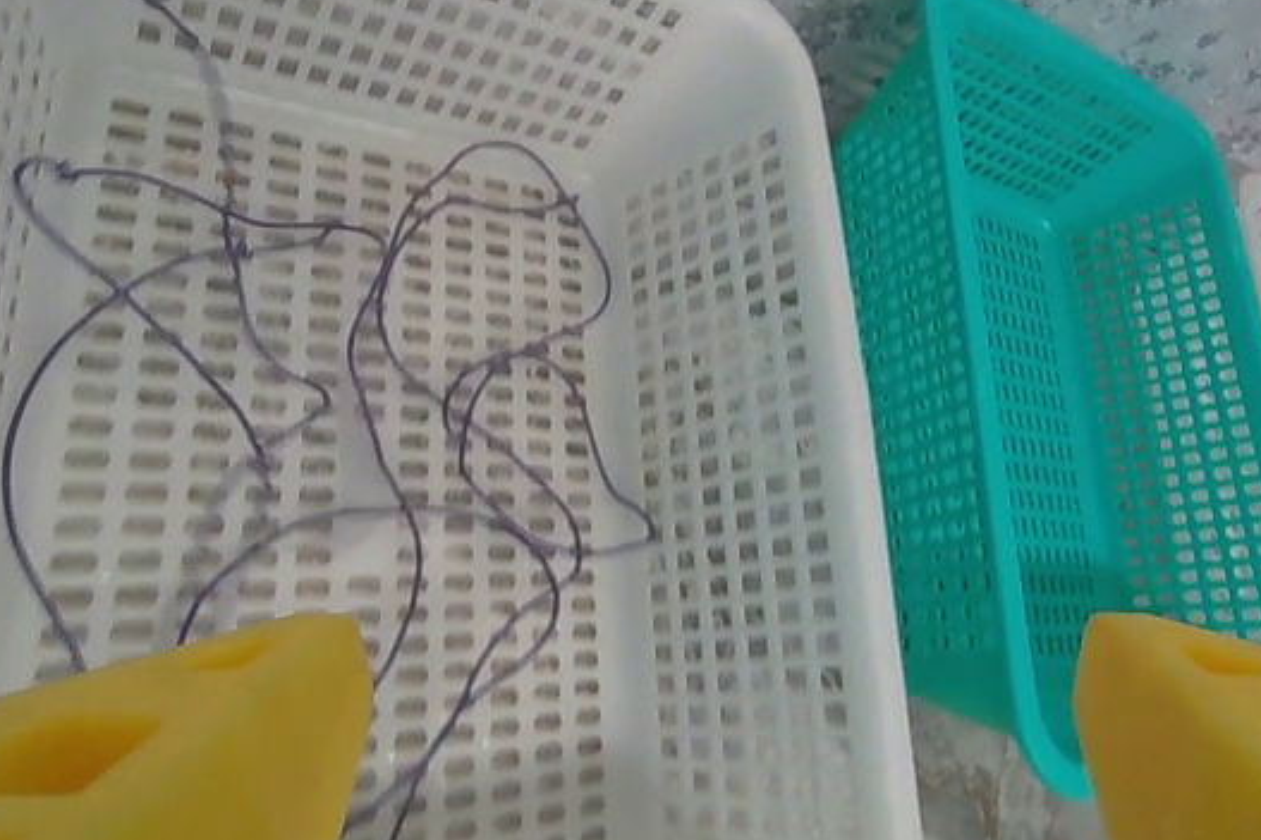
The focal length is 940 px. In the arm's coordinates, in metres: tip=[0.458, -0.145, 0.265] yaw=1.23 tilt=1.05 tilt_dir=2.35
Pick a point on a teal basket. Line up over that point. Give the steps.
Teal basket: at (984, 338)
Spot straight below the gripper: (231, 728)
Gap right in the image ≈ 0.222 m
Gap up in the image ≈ 0.142 m
Image right, in the arm's axes = (cos(yaw), sin(yaw)) = (cos(1.23), sin(1.23)) = (0.334, 0.942)
Image up, in the arm's axes = (-sin(yaw), cos(yaw)) = (-0.942, 0.334)
Move = gap right × image right + gap up × image up = 0.222 × (0.334, 0.942) + 0.142 × (-0.942, 0.334) = (-0.060, 0.257) m
Goal = tip + move = (0.458, -0.145) + (-0.060, 0.257) = (0.398, 0.112) m
Distance to move = √((-0.060)² + 0.257²) = 0.264 m
Already lined up (within 0.02 m)? 0.264 ≥ 0.02, so no
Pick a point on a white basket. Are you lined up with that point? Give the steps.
White basket: at (745, 338)
Spot straight below the gripper: (231, 728)
Gap right in the image ≈ 0.131 m
Gap up in the image ≈ 0.129 m
Image right, in the arm's axes = (cos(yaw), sin(yaw)) = (cos(1.23), sin(1.23)) = (0.334, 0.942)
Image up, in the arm's axes = (-sin(yaw), cos(yaw)) = (-0.942, 0.334)
Move = gap right × image right + gap up × image up = 0.131 × (0.334, 0.942) + 0.129 × (-0.942, 0.334) = (-0.078, 0.166) m
Goal = tip + move = (0.458, -0.145) + (-0.078, 0.166) = (0.380, 0.021) m
Distance to move = √((-0.078)² + 0.166²) = 0.183 m
Lined up (within 0.02 m)? 0.183 ≥ 0.02, so no
